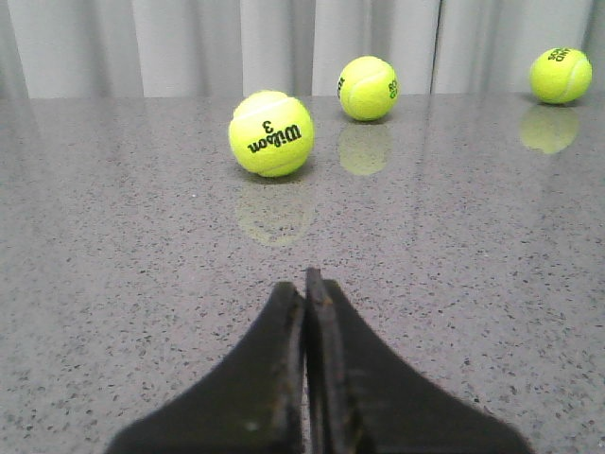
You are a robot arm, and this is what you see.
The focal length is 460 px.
depth to point (8, 159) (inches)	17.5
point (36, 362) camera depth (inches)	8.1
point (51, 25) depth estimate (inches)	23.2
direct distance point (227, 230)–point (408, 240) (inches)	4.7
measured depth of point (331, 50) (inches)	24.1
measured depth of point (227, 230) (inches)	12.2
sensor-to-point (287, 91) distance (inches)	25.2
point (408, 240) distance from lens (inches)	11.5
